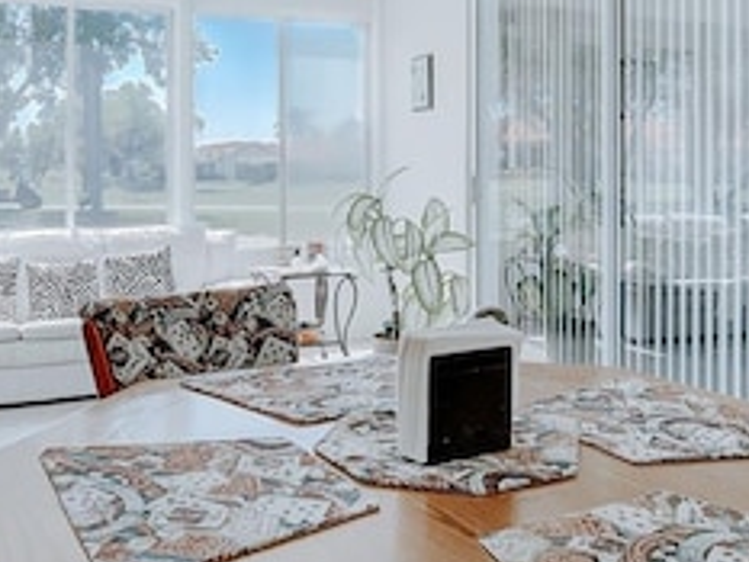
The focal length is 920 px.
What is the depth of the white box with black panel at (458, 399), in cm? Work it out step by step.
Edges: (456, 323), (456, 462)
Actual size ≈ 22.1 cm
Size in pixels = 462 − 323 = 139 px
Depth = focal length × actual size / size in pixels = 920 × 22.1 / 139 = 146.3 cm
